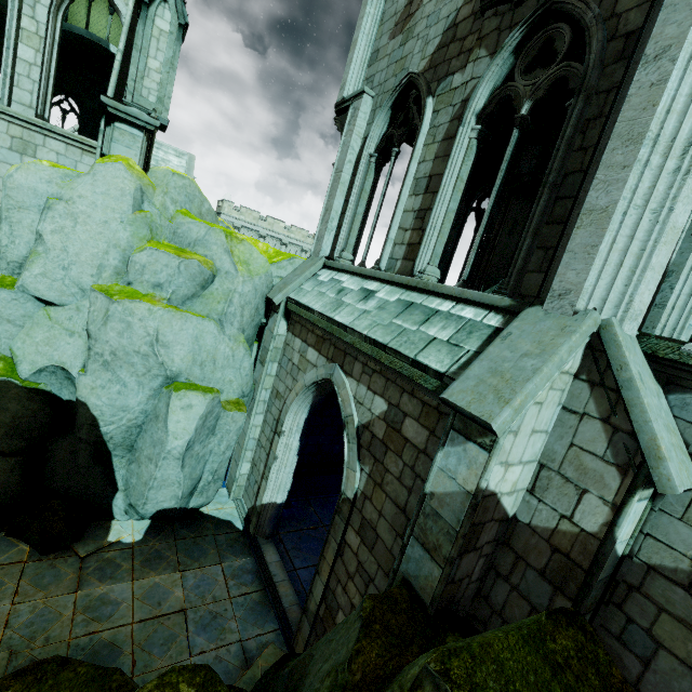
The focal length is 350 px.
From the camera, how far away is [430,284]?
6035 millimetres

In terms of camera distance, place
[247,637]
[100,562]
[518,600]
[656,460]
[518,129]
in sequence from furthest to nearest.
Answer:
[100,562], [247,637], [518,129], [518,600], [656,460]

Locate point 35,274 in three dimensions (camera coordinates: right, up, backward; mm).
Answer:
(-6837, 1581, -7609)

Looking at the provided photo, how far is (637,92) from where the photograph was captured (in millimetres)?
3766

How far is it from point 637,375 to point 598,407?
0.51m

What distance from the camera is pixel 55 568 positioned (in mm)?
7023

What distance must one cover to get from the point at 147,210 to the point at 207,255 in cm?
180

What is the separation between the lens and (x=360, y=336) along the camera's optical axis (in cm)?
627

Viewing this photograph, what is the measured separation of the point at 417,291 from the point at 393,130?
176 inches

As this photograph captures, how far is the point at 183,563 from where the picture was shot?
7.94 m

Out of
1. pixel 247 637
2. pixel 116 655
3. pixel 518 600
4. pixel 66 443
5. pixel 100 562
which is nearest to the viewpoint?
pixel 518 600

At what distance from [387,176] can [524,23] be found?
343 centimetres

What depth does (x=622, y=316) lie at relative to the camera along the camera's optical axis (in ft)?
12.8

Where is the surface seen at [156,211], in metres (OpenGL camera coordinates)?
(-4.65, 3.30, -8.48)

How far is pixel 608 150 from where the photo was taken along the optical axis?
12.9 ft

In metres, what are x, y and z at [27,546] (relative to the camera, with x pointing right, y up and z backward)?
(-6.70, -4.22, -7.28)

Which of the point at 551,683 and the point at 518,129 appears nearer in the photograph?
the point at 551,683

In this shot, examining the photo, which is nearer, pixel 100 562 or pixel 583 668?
pixel 583 668

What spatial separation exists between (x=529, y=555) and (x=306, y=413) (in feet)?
17.5

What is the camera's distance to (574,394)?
411cm

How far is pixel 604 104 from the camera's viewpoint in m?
4.36

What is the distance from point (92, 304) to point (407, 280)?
6.71 m

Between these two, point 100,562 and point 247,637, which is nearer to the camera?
point 247,637
